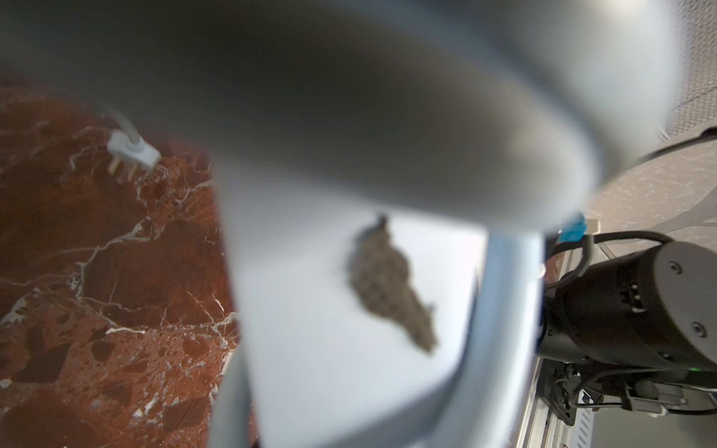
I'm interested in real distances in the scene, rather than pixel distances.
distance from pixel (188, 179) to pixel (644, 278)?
14.8in.
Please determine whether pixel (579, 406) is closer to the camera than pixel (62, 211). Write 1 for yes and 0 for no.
0
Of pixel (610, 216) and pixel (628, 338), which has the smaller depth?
Pixel (628, 338).
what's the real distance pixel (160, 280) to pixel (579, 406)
22.7in.
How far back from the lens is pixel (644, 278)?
5.2in.
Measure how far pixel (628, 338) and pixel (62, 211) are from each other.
17.1in.
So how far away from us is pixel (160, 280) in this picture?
9.5in.
